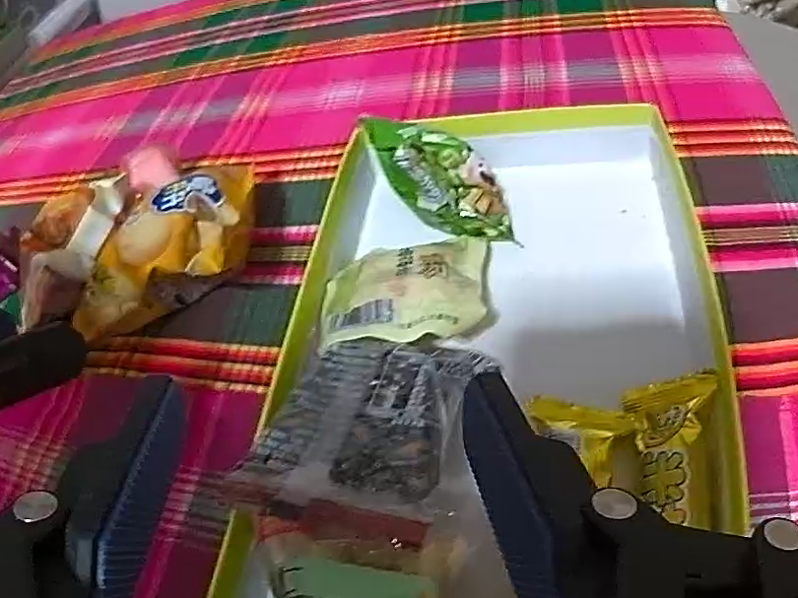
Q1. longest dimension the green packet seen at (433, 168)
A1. Approximately 7.6 centimetres

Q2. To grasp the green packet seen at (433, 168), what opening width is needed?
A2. Approximately 3.7 centimetres

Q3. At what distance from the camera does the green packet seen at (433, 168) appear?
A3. Approximately 24.7 centimetres

